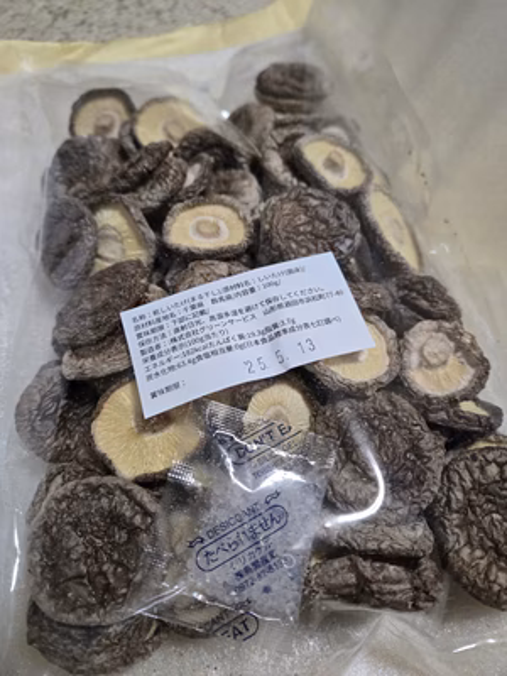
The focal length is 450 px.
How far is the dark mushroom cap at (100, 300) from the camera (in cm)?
17.1
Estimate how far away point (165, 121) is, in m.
0.21
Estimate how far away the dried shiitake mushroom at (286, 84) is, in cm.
23.7
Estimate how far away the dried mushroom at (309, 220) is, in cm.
20.6
